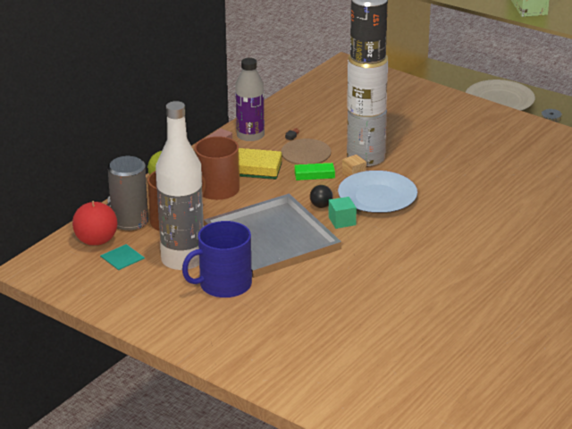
Q: Say the depth of the cube near <342, 212>. Report lengths in centimeters. Answer in a sentence.
A: The z-distance from the camera to the cube near <342, 212> is 279 cm.
Q: the depth at the mug near <222, 259> in centimeters? Answer in a sentence.
A: In camera coordinates, the mug near <222, 259> has a depth of 259 cm.
Q: Is the gap between the camera and the can near <366, 138> smaller than 470 cm? Write 1 for yes and 0 for no.
A: 1
Q: Determine the distance from the mug near <222, 259> to the bottle near <249, 102>. Report lengths in centimeters. Answer in a sentence.
A: The segment joining the mug near <222, 259> and the bottle near <249, 102> has a length of 53 cm.
Q: In the actual world, the can near <366, 138> is how far from the surface at <90, 385> in centimeters? Reply in plain English.
A: Straight-line distance, the can near <366, 138> to the surface at <90, 385>: 104 cm.
Q: i need the depth for the bottle near <249, 102>
Report lengths in centimeters. Answer in a sentence.
A: In camera coordinates, the bottle near <249, 102> has a depth of 302 cm.
Q: Let me know the depth of the surface at <90, 385>. Report lengths in centimeters. Answer in a sentence.
A: From the lens, the surface at <90, 385> is about 361 cm away.
Q: Of the surface at <271, 259> and the surface at <94, 405>, which one is farther from the camera? Answer in a sentence.
A: Out of the surface at <94, 405> and the surface at <271, 259>, the one further from the camera is the surface at <94, 405>.
